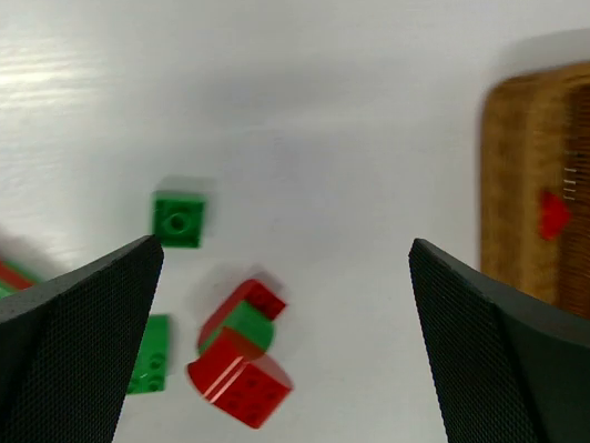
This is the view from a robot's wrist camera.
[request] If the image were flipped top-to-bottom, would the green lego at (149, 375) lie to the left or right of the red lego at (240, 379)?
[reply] left
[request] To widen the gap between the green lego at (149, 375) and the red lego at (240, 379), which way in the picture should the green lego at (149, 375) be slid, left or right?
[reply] left
